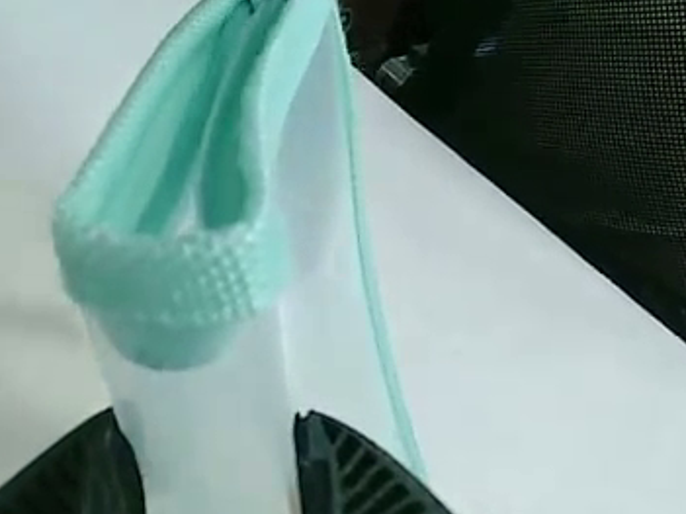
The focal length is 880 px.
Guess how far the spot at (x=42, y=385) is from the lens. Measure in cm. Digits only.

27.5

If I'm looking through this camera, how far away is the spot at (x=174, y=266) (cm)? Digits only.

10.2

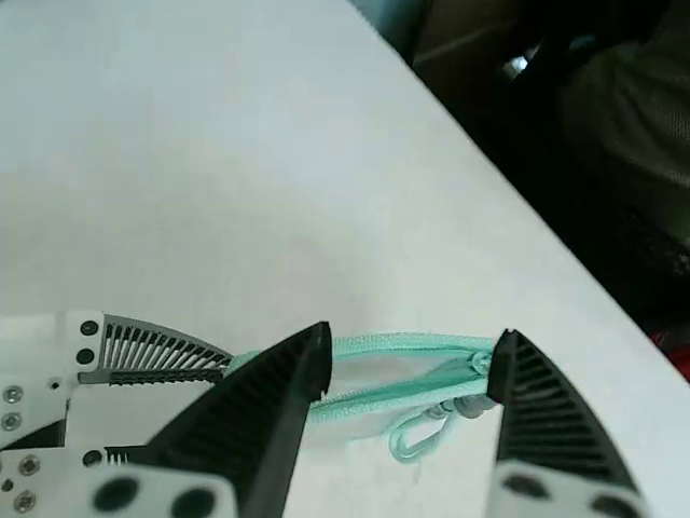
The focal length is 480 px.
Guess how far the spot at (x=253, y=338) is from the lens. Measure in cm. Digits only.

37.1

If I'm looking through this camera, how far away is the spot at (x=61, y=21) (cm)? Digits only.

41.7

